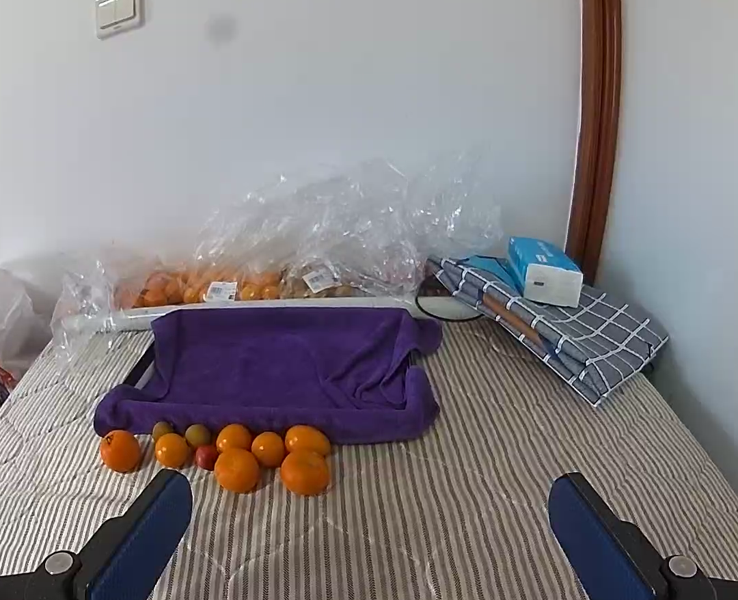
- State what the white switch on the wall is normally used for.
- It is normally used to turn lights on and off.
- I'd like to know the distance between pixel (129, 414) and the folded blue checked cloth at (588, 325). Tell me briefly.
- Looks like 593 mm.
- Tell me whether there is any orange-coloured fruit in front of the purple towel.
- Yes, several orange-coloured fruits are in front of the purple towel.
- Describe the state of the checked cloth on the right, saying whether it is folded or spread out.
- Folded
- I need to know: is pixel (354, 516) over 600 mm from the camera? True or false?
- False
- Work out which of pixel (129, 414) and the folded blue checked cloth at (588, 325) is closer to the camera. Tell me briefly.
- Should be pixel (129, 414).
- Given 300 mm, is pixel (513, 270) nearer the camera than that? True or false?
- False
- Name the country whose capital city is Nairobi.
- Nairobi is the capital of Kenya.
